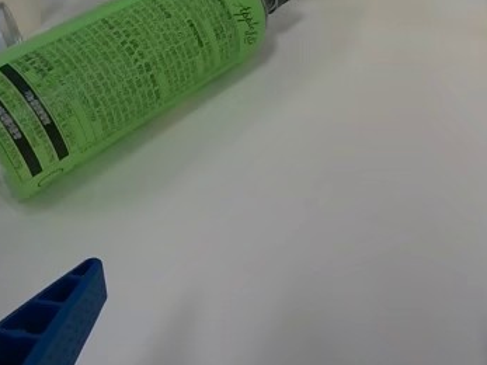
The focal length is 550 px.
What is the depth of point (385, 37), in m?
0.351
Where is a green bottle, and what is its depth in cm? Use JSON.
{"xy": [42, 110], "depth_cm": 23.3}
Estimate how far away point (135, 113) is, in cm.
26.6
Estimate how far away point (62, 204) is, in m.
0.255
